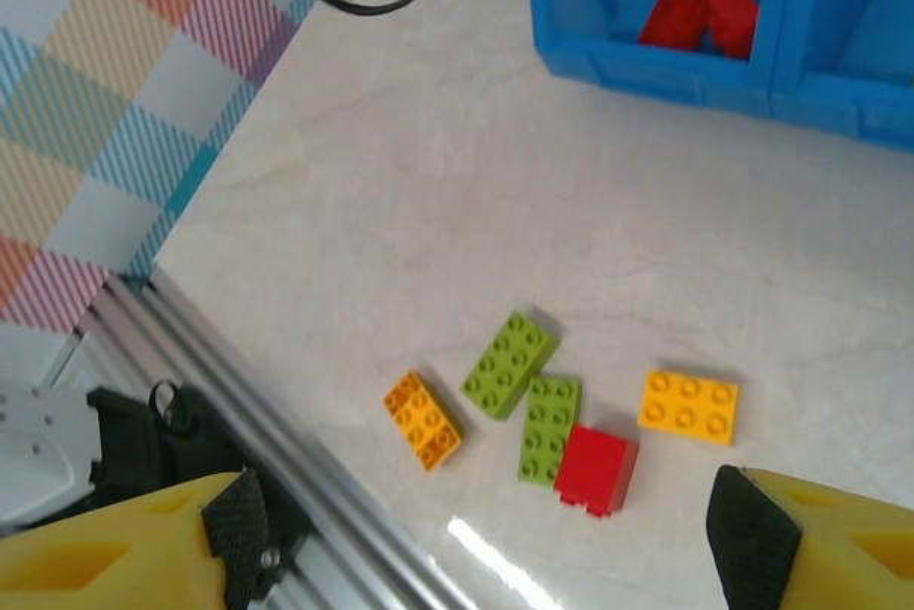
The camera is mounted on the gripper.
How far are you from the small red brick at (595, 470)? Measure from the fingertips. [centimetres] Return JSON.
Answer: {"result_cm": 24.2}
